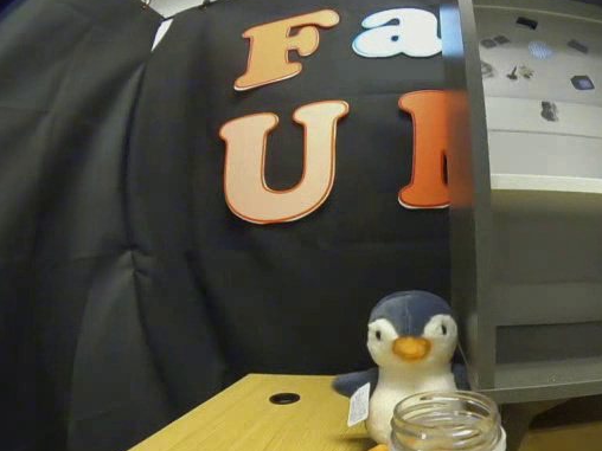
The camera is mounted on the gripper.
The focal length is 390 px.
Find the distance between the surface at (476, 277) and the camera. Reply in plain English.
The surface at (476, 277) sits 28.7 centimeters from the camera.
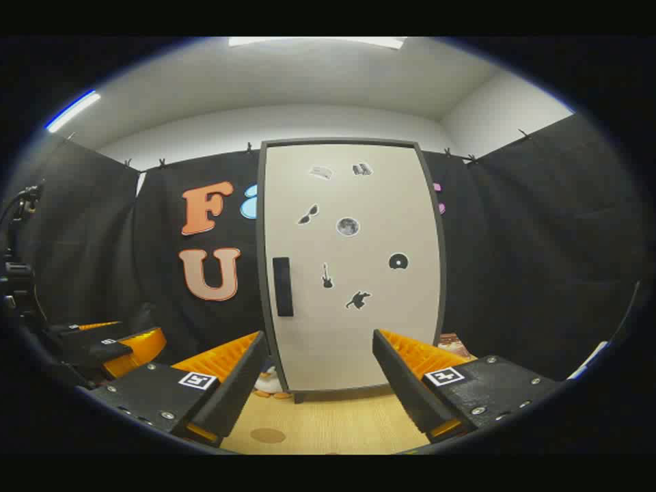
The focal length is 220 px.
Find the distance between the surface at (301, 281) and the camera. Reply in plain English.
The surface at (301, 281) sits 42.3 centimeters from the camera.
